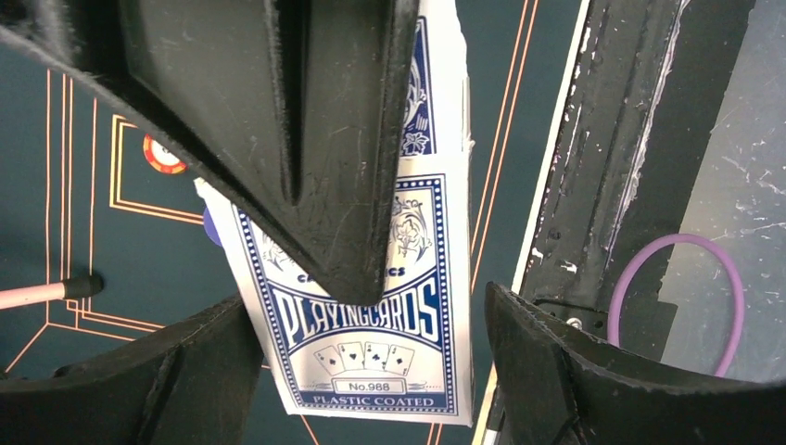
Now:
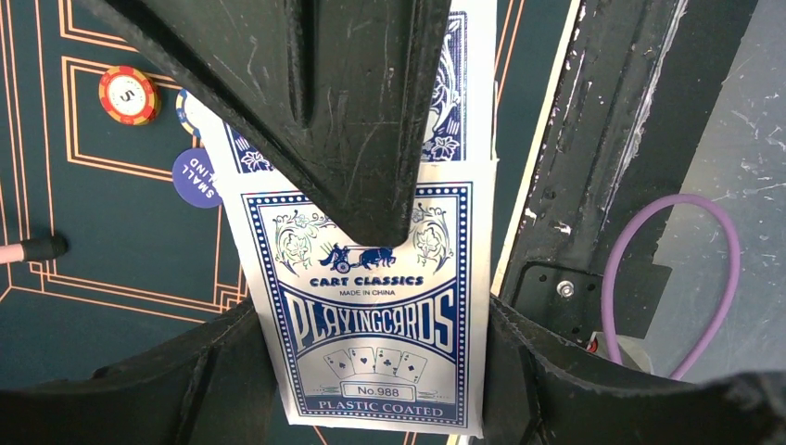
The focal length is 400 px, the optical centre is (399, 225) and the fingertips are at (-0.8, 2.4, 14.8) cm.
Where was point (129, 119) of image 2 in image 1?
[168, 168]
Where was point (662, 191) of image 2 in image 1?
[662, 231]
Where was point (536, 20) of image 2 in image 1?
[536, 79]
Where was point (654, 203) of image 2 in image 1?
[655, 242]
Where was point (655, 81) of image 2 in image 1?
[648, 130]
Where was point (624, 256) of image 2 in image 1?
[628, 293]
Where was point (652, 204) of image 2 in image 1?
[652, 243]
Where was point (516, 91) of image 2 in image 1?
[520, 140]
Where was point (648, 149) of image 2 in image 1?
[646, 192]
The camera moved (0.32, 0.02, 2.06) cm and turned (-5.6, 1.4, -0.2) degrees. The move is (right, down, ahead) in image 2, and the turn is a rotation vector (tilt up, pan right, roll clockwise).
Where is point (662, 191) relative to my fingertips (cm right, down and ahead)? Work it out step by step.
Match in image 1: (662, 231)
Lens distortion: small
Corrected for the turn = (662, 231) rotated by (5.6, -1.4, 0.2) degrees = (649, 193)
Disparity in x = 649 − 662 = -13 px
Pixels from centre = 649 − 399 = 250 px
Depth = (focal length × move right − pixels from centre × move ahead) / disparity = (400 × 0.32 − 250 × 2.06) / (-13) = (128 − 515) / (-13) = -387 / (-13) = 29.8 cm
Right of the camera ≈ 19.9 cm
Down from the camera ≈ -2.6 cm
Offset = (right, down, depth) − fingertips = (19.9, -2.6, 29.8) − (-0.8, 2.4, 14.8) = (20.7, -5.0, 15.0) cm
If I closed now, would that point be between the fingertips? no
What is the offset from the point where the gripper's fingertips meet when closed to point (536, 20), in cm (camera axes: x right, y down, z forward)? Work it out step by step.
Match in image 1: (536, 79)
Lens distortion: small
Corrected for the turn = (536, 79) rotated by (5.6, -1.4, 0.2) degrees = (531, 35)
Disparity in y = 35 − 20 = 15 px
Pixels from centre = 35 − 225 = -190 px
Depth = (focal length × move down − pixels from centre × move ahead) / disparity = (400 × 0.02 − (-190) × 2.06) / 15 = (8 − (-391.4)) / 15 = 399.4 / 15 = 26.6 cm
Right of the camera ≈ 9.2 cm
Down from the camera ≈ -13.8 cm
Offset = (right, down, depth) − fingertips = (9.2, -13.8, 26.6) − (-0.8, 2.4, 14.8) = (10.0, -16.2, 11.8) cm
If I closed now, would that point be between the fingertips? no
